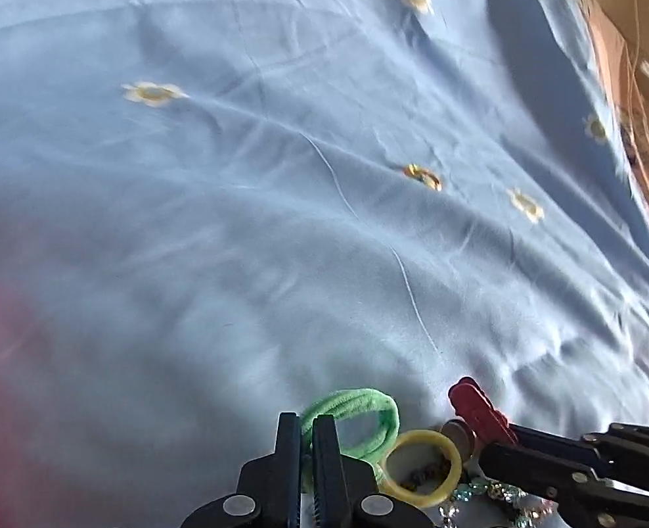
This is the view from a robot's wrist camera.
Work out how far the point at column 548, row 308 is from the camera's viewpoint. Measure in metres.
0.256 metres

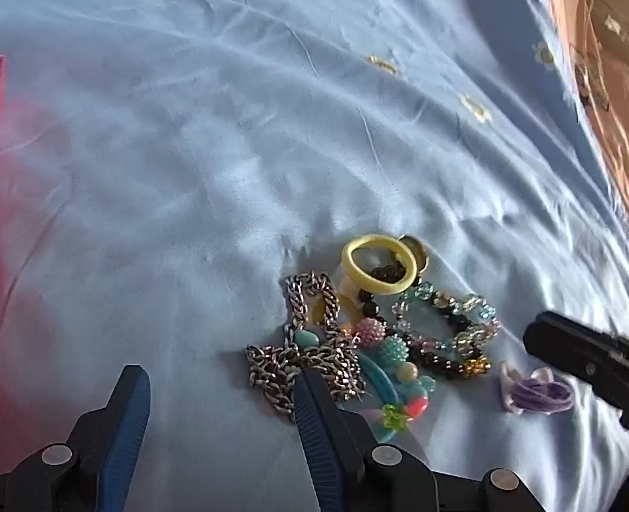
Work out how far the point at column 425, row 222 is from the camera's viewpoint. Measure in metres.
0.244 metres

